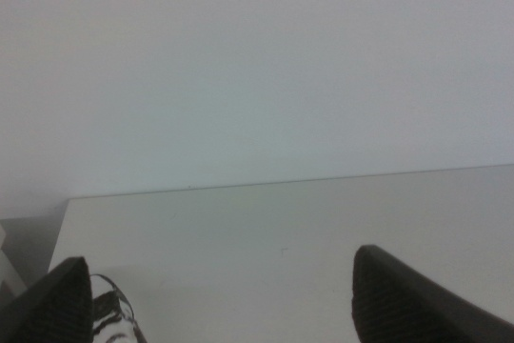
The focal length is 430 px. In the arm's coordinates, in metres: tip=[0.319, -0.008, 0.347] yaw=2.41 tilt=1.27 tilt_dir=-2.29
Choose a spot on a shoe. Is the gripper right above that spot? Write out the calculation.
Shoe: pixel (115, 318)
Where the gripper would land: below the picture
Offset right in the picture ≈ -0.109 m
Offset up in the picture ≈ 0.150 m
Picture right, in the arm's axes = (cos(yaw), sin(yaw)) = (cos(2.41), sin(2.41)) = (-0.744, 0.668)
Picture up, in the arm's axes = (-sin(yaw), cos(yaw)) = (-0.668, -0.744)
Move = offset right · picture right + offset up · picture up = -0.109 · (-0.744, 0.668) + 0.150 · (-0.668, -0.744) = (-0.019, -0.184) m
New position = tip + move = (0.319, -0.008) + (-0.019, -0.184) = (0.300, -0.192) m
Distance to move = √((-0.019)² + (-0.184)²) = 0.185 m
Lined up (within 0.02 m)? 0.185 ≥ 0.02, so no
